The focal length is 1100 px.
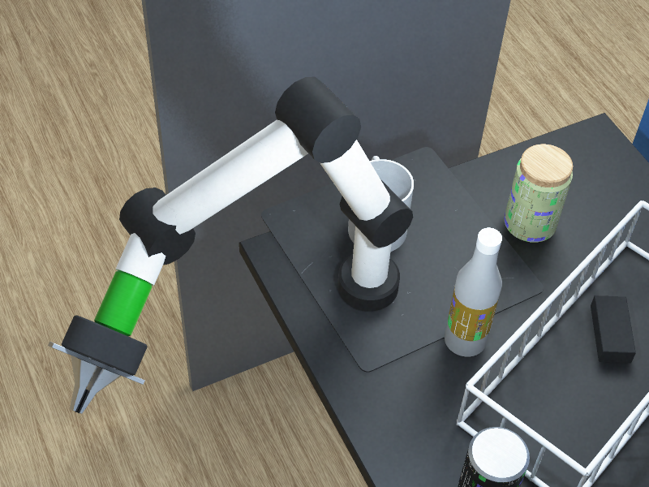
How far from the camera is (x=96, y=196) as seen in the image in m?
2.90

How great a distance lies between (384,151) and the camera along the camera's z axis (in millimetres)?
2195

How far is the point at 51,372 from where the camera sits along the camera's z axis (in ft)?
8.42

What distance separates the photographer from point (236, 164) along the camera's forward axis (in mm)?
1285

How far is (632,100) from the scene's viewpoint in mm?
3185

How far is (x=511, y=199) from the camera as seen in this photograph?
163.9 cm

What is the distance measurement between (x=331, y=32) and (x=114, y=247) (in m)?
1.13

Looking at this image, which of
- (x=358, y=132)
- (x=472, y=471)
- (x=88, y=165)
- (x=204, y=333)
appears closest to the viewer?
(x=358, y=132)

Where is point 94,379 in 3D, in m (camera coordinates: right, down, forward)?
(-0.281, 0.166, 1.351)

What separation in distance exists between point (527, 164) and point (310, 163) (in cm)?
62.5

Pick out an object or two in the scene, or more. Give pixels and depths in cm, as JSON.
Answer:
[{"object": "can", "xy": [495, 459], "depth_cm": 132.5}, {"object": "box", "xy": [612, 329], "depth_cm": 154.7}]

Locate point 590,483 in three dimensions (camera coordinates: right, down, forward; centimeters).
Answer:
(34.2, 30.8, 142.0)

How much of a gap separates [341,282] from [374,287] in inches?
1.84

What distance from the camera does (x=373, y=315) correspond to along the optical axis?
62.15 inches

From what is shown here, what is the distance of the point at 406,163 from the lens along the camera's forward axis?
69.33 inches

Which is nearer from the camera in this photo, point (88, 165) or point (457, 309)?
point (457, 309)

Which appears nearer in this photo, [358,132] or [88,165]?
[358,132]

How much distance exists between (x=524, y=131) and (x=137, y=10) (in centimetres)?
122.5
